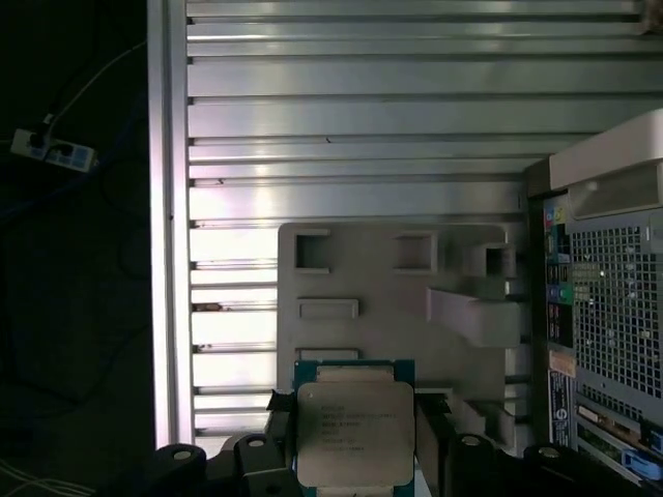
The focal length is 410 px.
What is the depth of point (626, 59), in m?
0.405
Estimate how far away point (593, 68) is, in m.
0.403
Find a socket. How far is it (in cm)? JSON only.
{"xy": [81, 159], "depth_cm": 117.2}
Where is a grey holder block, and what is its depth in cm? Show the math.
Position in the image: (489, 323)
Edges: (469, 341), (476, 298)
Size in pixels = sqrt((476 - 469)^2 + (341 - 298)^2) = 44 px
Physical size: about 2.8 cm
Depth = focal length * physical size / size in pixels = 410 * 2.8 / 44 = 26.1 cm
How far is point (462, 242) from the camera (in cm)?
39.2
